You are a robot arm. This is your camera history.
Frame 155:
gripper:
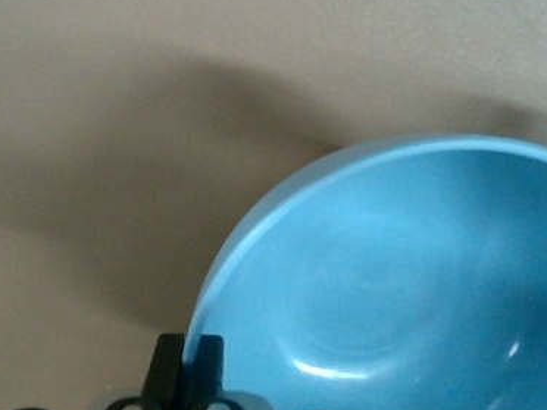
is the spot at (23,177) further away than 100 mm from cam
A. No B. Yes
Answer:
B
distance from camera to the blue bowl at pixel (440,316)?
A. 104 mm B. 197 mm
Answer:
B
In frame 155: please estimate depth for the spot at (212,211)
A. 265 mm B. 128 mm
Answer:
A
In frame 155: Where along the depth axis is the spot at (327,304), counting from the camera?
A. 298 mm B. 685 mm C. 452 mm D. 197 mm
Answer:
D
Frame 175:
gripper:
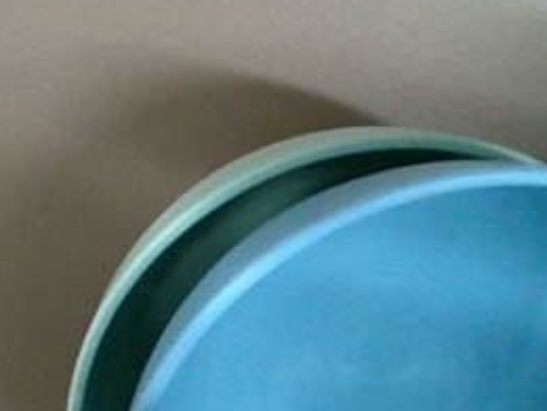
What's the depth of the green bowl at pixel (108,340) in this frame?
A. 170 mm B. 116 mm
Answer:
A
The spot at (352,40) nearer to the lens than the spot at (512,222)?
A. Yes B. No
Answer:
B
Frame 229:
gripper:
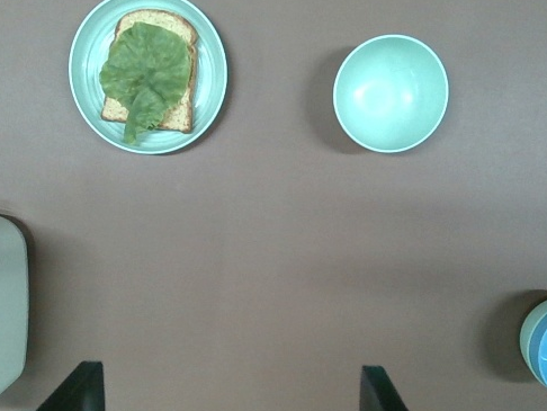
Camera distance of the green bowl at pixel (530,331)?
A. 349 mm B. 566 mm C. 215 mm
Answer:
B
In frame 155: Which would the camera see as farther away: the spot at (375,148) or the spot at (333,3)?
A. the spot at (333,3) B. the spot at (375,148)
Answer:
A
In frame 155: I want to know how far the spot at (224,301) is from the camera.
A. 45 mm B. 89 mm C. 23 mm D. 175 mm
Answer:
D
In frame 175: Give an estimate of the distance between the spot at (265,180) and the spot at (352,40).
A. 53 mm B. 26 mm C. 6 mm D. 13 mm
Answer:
A
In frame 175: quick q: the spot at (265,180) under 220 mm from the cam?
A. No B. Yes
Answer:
B
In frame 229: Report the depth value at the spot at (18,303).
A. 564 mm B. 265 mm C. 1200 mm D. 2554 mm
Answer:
A
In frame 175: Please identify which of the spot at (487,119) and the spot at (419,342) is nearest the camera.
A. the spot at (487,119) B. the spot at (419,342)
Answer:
B
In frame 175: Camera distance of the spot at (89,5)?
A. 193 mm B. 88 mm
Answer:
A
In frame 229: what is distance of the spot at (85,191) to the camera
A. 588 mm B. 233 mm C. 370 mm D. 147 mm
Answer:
A
